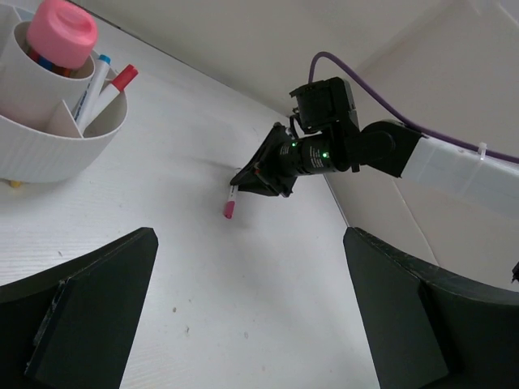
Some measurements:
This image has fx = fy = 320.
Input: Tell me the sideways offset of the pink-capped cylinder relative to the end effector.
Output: The left-right offset of the pink-capped cylinder with respect to the end effector is 5.7 inches left.
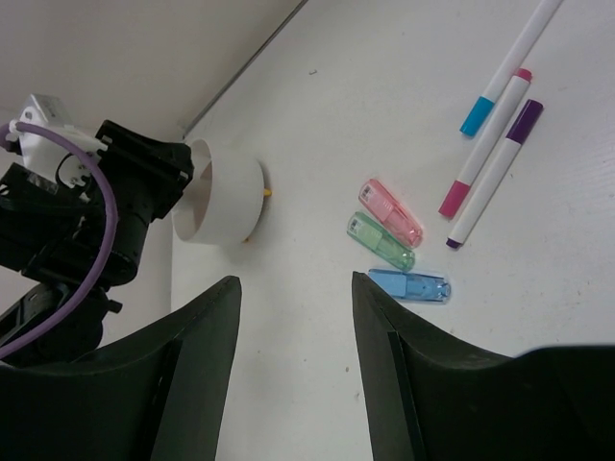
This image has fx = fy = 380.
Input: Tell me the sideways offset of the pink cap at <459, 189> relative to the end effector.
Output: The left-right offset of the pink cap at <459, 189> with respect to the end effector is 5.0 inches right.
